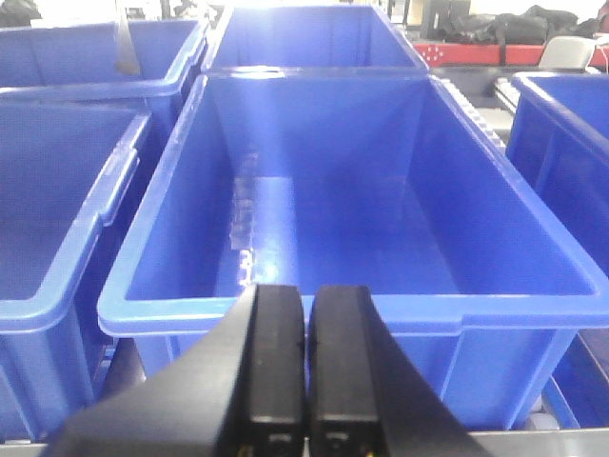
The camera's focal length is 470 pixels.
From where the camera sits, does the point at 185,126 lie nearer than the point at 218,231?
a. Yes
b. No
a
How far apart are the point at 247,25 and the point at 338,149 in real space, point to point?
a. 27 centimeters
b. 14 centimeters
c. 49 centimeters
c
what depth is the point at 413,224 at
a. 114 centimeters
b. 22 centimeters
c. 38 centimeters
d. 66 centimeters
d
distance camera the point at 279,90
a. 69 centimeters
b. 37 centimeters
a
i need the depth for the point at 247,25
a. 177 centimeters
b. 107 centimeters
b
Tell me how far into the scene the point at 338,149 sits, measured from the camera.
a. 40 centimeters
b. 74 centimeters
b
How far from the camera would you say the point at 199,387 is?
a. 13 centimeters
b. 4 centimeters
c. 7 centimeters
c
I need the actual distance from the point at 413,224 to the point at 218,231, not the on-screen one.
a. 55 centimeters
b. 27 centimeters
b
